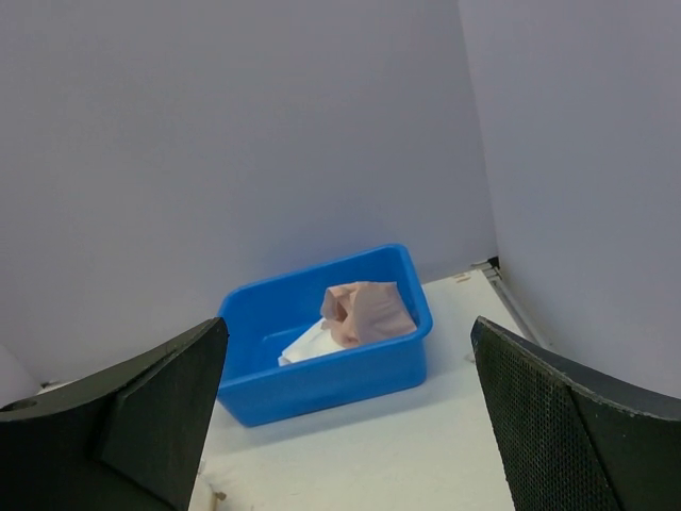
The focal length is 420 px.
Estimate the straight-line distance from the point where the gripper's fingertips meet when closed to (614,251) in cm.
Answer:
41.7

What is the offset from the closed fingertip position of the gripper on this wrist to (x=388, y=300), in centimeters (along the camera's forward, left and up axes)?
(62.1, -7.5, -5.3)

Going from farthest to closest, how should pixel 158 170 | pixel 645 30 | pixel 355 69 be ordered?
pixel 158 170 → pixel 355 69 → pixel 645 30

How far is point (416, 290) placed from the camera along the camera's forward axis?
2.255ft

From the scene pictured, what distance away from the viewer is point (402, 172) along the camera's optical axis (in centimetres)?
85.2

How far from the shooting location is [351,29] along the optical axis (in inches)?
28.61

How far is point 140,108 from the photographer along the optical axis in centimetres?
77.3

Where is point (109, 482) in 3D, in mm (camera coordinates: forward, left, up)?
(77, 45, -41)

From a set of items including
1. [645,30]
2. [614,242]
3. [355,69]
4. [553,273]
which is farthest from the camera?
[355,69]

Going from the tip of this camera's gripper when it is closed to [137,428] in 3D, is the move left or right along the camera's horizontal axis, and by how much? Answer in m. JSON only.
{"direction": "left", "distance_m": 0.043}

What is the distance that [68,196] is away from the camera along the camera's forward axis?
2.768ft

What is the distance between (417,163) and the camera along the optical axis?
0.843m

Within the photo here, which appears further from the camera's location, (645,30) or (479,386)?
(479,386)

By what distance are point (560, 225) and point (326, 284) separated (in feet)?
1.545

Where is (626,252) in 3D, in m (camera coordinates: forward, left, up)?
(0.426, -0.285, 0.010)

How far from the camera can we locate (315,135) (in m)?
0.809

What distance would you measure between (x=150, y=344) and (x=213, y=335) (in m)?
1.004

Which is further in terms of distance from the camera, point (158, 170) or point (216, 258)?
point (216, 258)

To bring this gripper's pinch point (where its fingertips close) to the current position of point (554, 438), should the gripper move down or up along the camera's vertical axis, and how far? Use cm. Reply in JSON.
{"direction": "down", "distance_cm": 1.9}

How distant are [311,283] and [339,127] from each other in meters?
0.320

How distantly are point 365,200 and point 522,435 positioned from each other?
2.599 feet

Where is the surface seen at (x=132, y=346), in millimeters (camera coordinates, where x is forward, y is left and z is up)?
(1019, 531, -207)

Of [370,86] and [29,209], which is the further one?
[29,209]

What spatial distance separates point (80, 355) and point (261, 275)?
51.8cm

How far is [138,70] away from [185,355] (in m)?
0.807

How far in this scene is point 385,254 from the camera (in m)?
0.856

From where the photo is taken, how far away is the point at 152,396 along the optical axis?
0.092 meters
